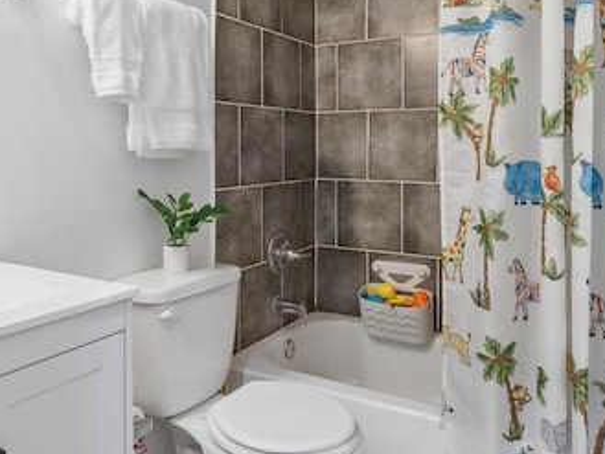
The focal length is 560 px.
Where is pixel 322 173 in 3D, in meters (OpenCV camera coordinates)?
(0.09, -0.26, 2.64)

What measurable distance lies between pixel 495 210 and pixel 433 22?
107 cm

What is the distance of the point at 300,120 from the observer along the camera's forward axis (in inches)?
98.5

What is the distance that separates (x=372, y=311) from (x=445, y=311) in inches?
27.3

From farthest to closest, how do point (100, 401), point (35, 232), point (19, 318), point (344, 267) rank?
point (344, 267) → point (35, 232) → point (100, 401) → point (19, 318)

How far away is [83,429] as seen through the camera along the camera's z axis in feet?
3.42

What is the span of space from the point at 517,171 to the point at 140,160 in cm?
112

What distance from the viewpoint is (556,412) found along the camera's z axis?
1.55 metres

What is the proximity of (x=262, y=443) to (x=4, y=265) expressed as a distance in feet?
2.43

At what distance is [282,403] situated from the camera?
1.60 meters

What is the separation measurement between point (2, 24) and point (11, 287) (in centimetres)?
65

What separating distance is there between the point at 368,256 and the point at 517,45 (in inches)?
49.3

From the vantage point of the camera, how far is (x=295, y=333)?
2.46 metres

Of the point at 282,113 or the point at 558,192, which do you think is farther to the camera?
the point at 282,113

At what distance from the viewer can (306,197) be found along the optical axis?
2593 millimetres

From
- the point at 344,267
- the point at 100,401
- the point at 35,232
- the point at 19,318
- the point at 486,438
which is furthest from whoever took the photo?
the point at 344,267

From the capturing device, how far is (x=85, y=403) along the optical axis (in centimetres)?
104

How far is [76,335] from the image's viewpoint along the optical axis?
997mm

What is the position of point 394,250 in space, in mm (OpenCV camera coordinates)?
(403, 97, 2507)

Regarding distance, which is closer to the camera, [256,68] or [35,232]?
[35,232]

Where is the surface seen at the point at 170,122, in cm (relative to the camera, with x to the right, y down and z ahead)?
(-39, -31, 159)

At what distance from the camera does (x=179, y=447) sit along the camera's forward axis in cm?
177
